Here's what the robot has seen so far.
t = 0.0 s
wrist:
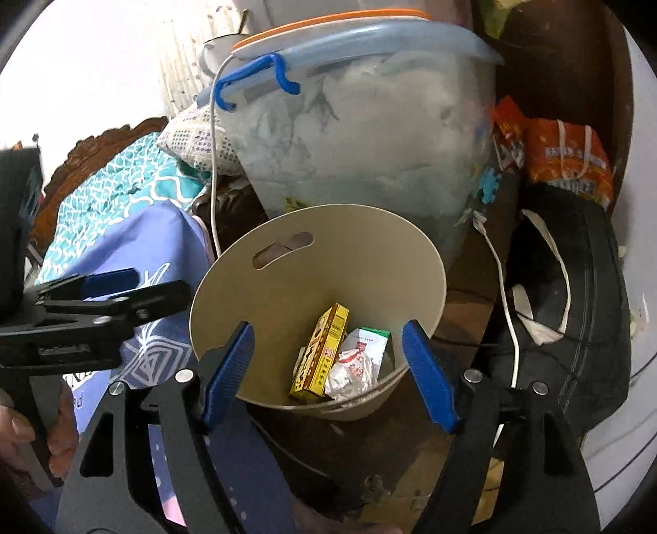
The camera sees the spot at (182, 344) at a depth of 7 inches.
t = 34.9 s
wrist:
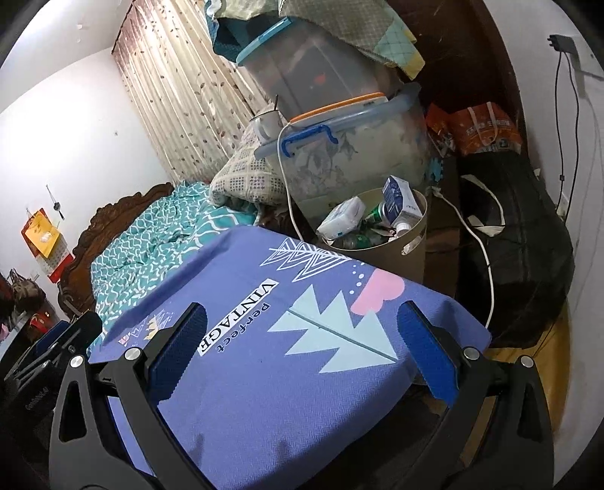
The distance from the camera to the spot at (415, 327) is 4 inches.
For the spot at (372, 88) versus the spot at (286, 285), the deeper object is the spot at (372, 88).
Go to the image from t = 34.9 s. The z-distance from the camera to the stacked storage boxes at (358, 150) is 20 inches.
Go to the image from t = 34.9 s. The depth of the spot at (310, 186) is 26 inches.
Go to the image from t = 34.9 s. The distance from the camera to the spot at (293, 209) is 32 inches.
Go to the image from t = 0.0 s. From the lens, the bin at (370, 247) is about 11 inches away.
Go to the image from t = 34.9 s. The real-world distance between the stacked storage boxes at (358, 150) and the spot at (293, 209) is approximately 15 inches.
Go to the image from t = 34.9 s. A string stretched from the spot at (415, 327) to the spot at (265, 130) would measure 24 inches.
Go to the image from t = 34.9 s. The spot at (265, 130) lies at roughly 23 inches from the camera.
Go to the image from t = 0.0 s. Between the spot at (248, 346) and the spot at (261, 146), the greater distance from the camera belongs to the spot at (261, 146).
